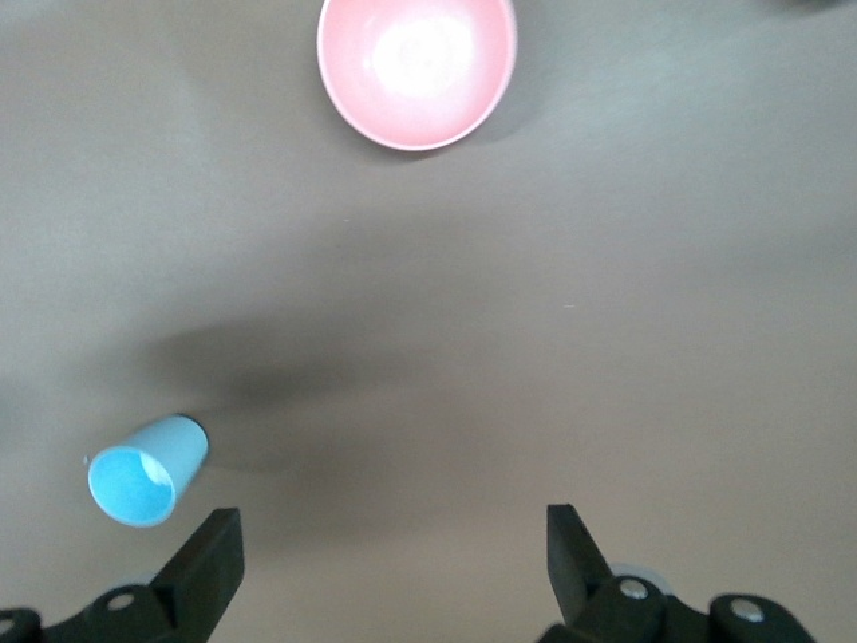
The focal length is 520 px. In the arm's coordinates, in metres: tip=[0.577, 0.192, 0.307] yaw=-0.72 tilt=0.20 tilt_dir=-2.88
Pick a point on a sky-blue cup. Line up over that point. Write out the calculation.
Sky-blue cup: at (141, 476)
Spot straight below the gripper: (455, 294)
Gap right in the image ≈ -0.290 m
Gap up in the image ≈ -0.167 m
Image right, in the arm's axes = (cos(yaw), sin(yaw)) = (cos(-0.72), sin(-0.72)) = (0.752, -0.659)
Image up, in the arm's axes = (-sin(yaw), cos(yaw)) = (0.659, 0.752)
Move = gap right × image right + gap up × image up = -0.290 × (0.752, -0.659) + (-0.167) × (0.659, 0.752) = (-0.328, 0.066) m
Goal = tip + move = (0.577, 0.192) + (-0.328, 0.066) = (0.249, 0.258) m
Distance to move = √((-0.328)² + 0.066²) = 0.335 m
Lined up before the move (within 0.02 m)? 0.335 ≥ 0.02, so no
